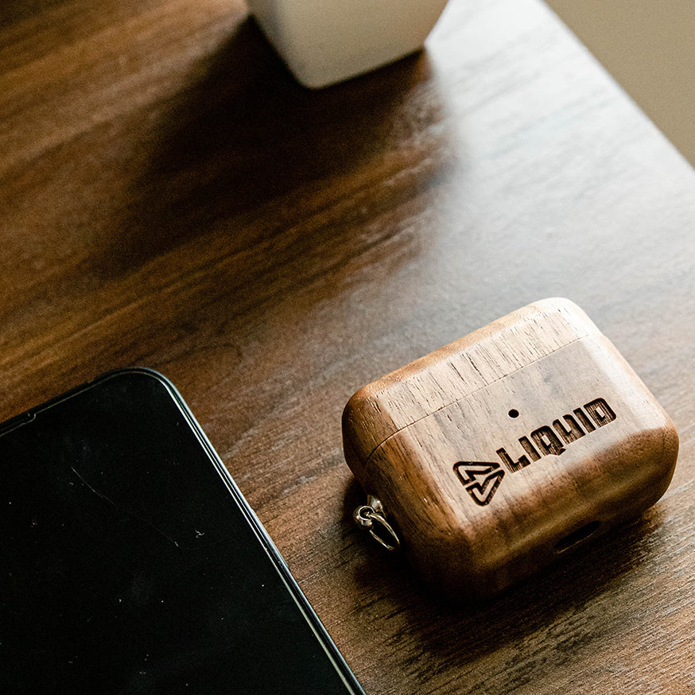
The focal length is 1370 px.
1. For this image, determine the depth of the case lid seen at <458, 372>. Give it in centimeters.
Estimated at 29.8 cm.
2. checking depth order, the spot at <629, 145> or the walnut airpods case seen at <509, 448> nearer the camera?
It looks like the walnut airpods case seen at <509, 448> is nearer.
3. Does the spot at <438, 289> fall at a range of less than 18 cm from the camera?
no
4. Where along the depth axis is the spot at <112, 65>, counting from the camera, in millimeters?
Roughly 371 mm from the viewpoint.
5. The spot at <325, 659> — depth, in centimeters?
I'd estimate 29.0 cm.
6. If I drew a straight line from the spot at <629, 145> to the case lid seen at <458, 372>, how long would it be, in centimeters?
Somewhere around 10.2 cm.
